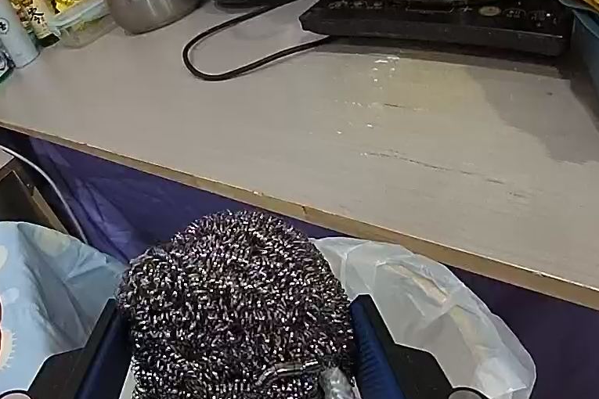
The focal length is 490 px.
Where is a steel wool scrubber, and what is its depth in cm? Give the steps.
Location: (239, 315)
Endpoints: (131, 343), (353, 337)
Size in pixels = sqrt((353 - 131)^2 + (343 - 337)^2) = 222 px
Physical size ≈ 4.8 cm
Distance = focal length * physical size / size in pixels = 490 * 4.8 / 222 = 10.6 cm
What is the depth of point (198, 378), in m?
0.093
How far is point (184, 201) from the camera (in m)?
0.647
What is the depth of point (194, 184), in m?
0.418
